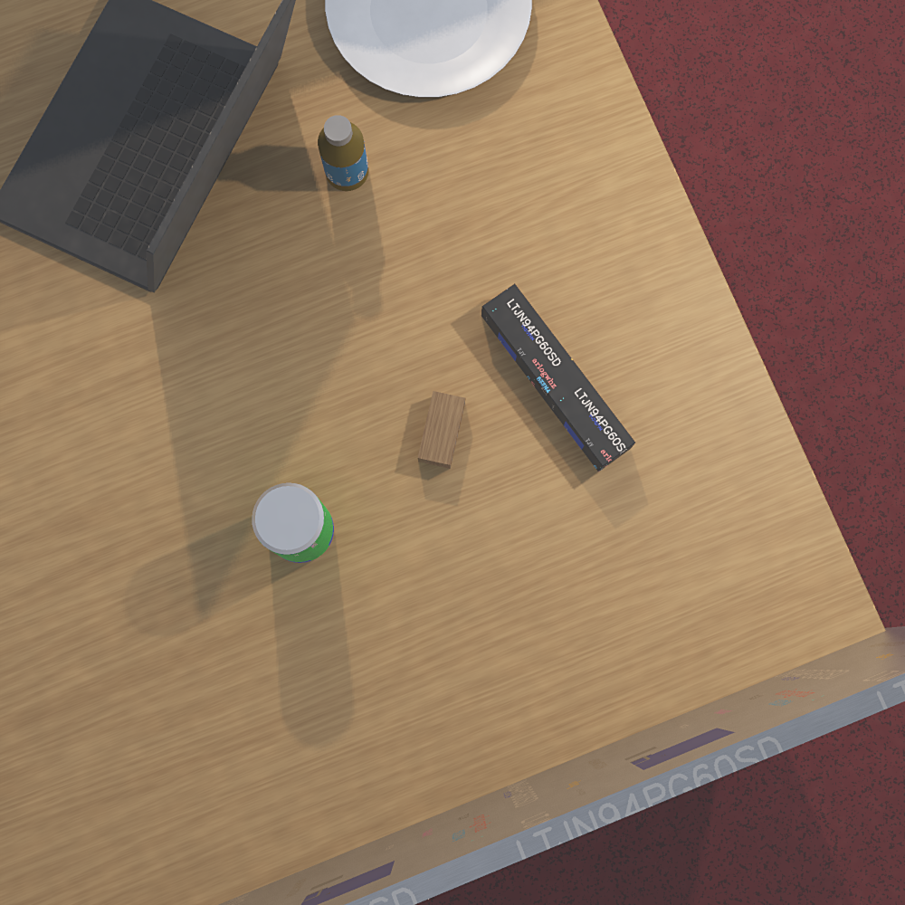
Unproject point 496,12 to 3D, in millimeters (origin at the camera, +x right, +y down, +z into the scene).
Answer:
(53, -530, 1415)

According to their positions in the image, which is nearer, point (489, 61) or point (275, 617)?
point (275, 617)

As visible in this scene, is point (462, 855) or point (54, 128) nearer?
point (462, 855)

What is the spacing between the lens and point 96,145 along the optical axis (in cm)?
138.1

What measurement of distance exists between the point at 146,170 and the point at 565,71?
0.51 metres

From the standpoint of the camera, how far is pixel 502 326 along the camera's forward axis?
1313 millimetres

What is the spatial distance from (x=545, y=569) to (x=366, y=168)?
507mm

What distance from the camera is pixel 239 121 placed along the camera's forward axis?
4.310 feet

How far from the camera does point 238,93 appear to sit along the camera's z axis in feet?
3.90

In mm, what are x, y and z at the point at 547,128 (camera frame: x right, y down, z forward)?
(113, -384, 1396)

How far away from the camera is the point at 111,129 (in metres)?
1.39

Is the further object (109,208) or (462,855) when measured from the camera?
(109,208)

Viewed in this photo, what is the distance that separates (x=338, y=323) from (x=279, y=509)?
0.849ft

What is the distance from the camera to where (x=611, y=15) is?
2197mm

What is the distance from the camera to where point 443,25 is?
4.645ft

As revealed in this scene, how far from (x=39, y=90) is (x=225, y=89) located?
226 millimetres

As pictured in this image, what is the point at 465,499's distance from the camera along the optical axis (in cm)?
131.8
